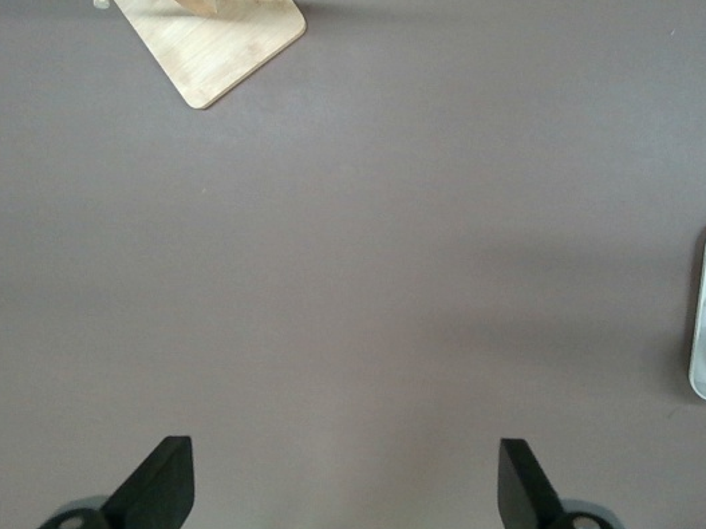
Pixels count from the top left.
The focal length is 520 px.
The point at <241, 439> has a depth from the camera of 67 centimetres.
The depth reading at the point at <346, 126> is 59 centimetres.
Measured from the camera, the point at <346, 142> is 59 centimetres away.
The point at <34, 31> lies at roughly 60 centimetres from the camera.
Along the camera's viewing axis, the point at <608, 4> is 54 centimetres out.
